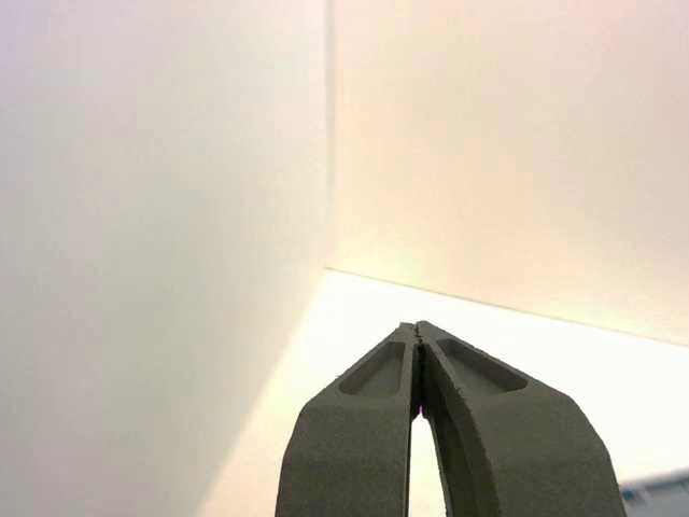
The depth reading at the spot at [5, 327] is 26.0cm.
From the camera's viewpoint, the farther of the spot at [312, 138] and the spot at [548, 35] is the spot at [312, 138].
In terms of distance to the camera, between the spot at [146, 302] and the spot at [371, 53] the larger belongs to the spot at [371, 53].
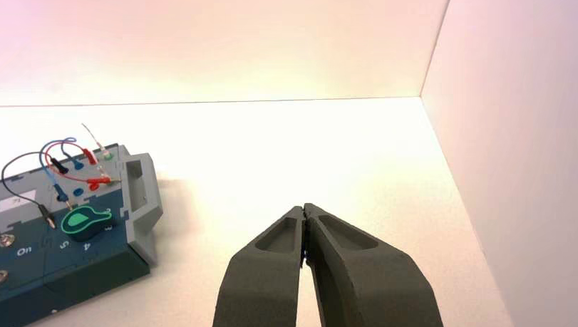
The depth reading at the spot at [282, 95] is 70.4cm.
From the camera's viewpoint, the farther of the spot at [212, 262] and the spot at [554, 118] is the spot at [212, 262].
